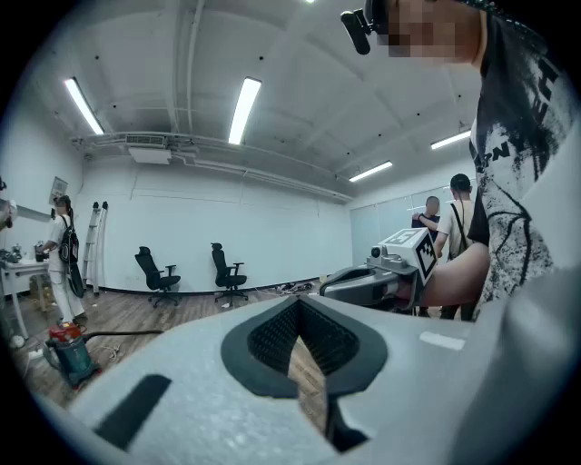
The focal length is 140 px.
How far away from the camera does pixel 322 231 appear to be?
441.2cm

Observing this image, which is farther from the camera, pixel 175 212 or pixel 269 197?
pixel 269 197

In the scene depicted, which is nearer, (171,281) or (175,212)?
(171,281)

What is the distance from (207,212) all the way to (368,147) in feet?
14.19

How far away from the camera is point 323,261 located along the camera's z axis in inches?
170.09

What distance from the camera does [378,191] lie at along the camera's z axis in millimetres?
4039

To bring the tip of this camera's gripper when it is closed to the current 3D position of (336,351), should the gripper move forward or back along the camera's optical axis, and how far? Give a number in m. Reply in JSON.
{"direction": "back", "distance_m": 0.046}

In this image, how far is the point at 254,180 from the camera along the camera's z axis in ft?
11.06

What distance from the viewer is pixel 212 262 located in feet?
8.82

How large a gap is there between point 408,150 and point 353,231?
10.396 feet

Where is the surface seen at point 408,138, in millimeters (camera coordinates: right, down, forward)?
(2829, -2304, 2437)

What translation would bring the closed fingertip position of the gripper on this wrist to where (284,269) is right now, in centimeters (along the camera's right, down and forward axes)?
(-28.4, 96.5, 346.3)

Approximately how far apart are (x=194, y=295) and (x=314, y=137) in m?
4.57

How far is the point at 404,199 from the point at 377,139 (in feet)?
6.05

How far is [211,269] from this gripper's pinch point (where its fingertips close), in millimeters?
3222

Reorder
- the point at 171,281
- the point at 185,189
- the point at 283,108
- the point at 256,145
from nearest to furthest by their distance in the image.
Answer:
the point at 171,281 → the point at 283,108 → the point at 185,189 → the point at 256,145

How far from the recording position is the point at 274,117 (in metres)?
2.38

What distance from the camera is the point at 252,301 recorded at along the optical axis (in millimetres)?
2460

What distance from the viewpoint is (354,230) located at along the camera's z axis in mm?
4786

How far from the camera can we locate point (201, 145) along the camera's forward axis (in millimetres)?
2244

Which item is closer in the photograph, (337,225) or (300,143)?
(300,143)

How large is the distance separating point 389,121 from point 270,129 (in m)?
2.71

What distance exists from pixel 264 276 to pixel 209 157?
305.1 centimetres

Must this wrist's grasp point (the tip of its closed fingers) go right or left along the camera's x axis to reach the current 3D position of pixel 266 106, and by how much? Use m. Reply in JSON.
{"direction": "left", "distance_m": 0.558}

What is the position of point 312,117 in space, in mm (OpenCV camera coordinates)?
(374, -2399, 2412)

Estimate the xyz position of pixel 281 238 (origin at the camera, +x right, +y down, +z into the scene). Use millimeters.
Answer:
(-347, 196, 3624)

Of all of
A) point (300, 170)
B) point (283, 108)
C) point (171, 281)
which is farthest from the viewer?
point (300, 170)
